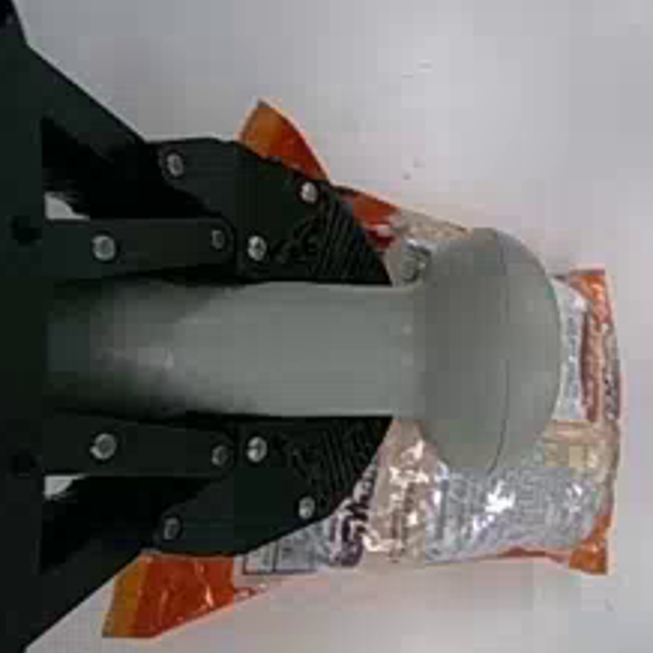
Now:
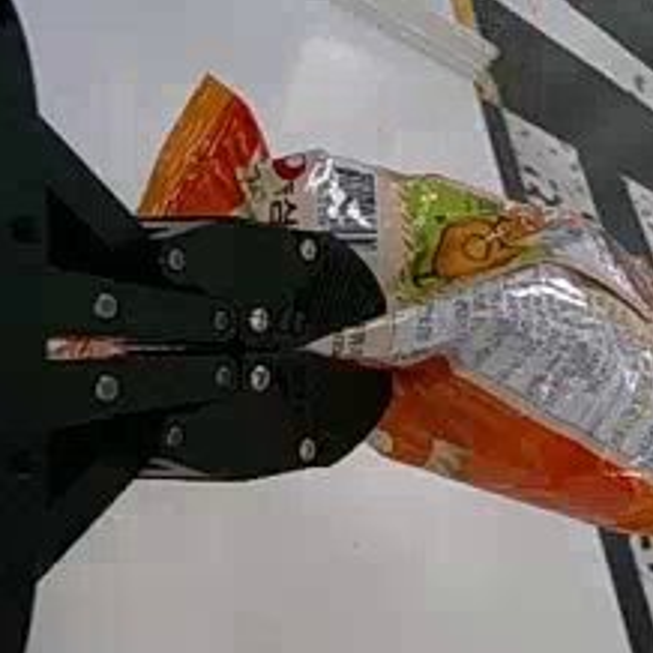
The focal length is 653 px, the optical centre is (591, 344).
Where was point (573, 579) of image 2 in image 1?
out of view
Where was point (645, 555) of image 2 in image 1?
hidden
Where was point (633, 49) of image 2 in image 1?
out of view
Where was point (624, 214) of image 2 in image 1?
out of view
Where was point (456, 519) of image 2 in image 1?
out of view
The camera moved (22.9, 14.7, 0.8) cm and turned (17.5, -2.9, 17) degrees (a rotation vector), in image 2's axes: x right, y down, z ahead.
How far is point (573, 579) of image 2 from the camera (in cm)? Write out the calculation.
Match in image 1: out of view, so can't triangulate
Estimated depth ≈ 46.4 cm
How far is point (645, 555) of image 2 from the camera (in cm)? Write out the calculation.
Match in image 1: hidden, so can't triangulate
Estimated depth ≈ 174.3 cm
